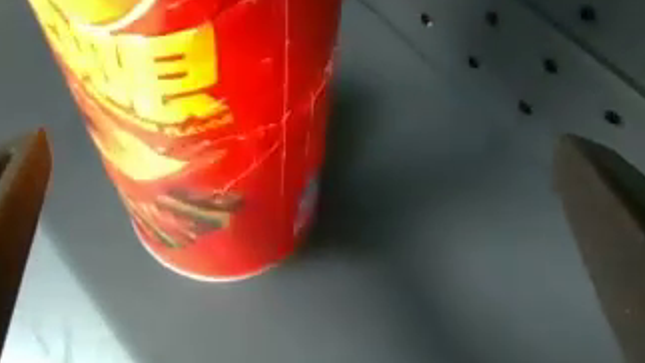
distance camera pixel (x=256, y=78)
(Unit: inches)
4.8 inches
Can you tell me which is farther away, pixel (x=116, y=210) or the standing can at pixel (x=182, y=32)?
pixel (x=116, y=210)
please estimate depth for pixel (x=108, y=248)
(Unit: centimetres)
23.3 centimetres
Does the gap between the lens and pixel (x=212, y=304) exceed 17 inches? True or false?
false
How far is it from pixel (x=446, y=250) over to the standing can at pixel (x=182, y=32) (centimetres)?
15.4 centimetres
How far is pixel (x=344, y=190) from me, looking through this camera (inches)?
9.6 inches
